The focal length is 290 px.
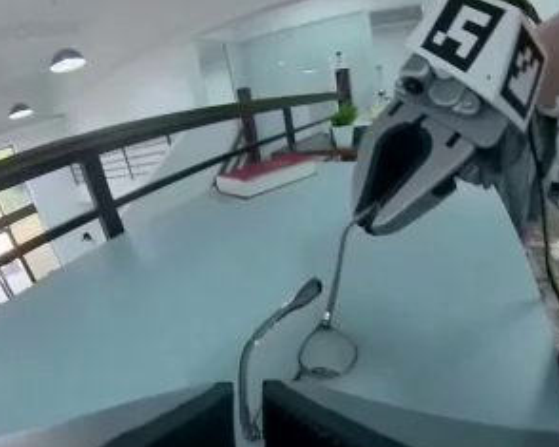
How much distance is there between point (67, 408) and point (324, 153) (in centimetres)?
136.1

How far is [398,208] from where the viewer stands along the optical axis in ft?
0.701

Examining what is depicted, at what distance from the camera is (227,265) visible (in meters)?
0.446

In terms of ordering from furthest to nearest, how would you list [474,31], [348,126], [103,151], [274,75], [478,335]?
[274,75]
[348,126]
[103,151]
[478,335]
[474,31]

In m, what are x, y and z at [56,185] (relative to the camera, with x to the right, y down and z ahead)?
(-4.628, -0.886, 4.969)

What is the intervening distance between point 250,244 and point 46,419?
394mm

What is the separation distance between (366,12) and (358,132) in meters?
4.558

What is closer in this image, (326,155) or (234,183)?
(234,183)

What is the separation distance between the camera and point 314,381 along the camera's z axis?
230 mm

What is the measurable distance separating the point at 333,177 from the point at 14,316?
2.750ft

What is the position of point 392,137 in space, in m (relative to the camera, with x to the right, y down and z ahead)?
(0.097, -0.074, 0.238)

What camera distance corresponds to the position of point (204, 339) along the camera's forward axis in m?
0.296

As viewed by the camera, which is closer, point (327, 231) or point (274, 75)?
point (327, 231)

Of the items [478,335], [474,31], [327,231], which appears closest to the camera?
[474,31]

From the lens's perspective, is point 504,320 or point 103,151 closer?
point 504,320

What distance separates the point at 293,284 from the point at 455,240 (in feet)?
0.871

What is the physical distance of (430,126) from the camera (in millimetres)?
209

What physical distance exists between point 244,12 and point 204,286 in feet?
14.409

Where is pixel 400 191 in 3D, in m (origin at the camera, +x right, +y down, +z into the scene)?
(0.093, -0.026, 0.216)

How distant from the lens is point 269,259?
446 millimetres

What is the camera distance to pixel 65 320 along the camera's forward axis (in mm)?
349

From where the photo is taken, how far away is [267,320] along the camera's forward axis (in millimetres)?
303

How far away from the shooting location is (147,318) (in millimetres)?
340
